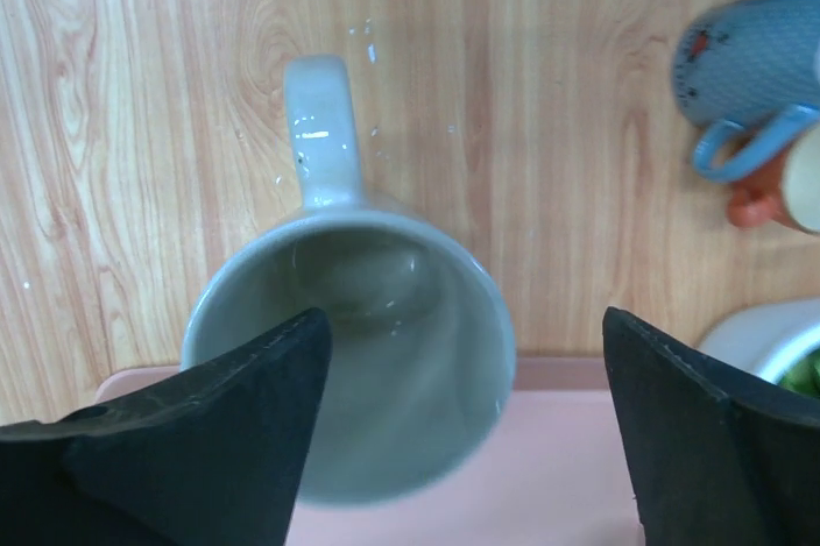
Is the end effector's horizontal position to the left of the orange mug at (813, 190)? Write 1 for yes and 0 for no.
1
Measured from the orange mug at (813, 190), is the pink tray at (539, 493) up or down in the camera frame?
down
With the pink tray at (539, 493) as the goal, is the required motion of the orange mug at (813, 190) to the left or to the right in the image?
left
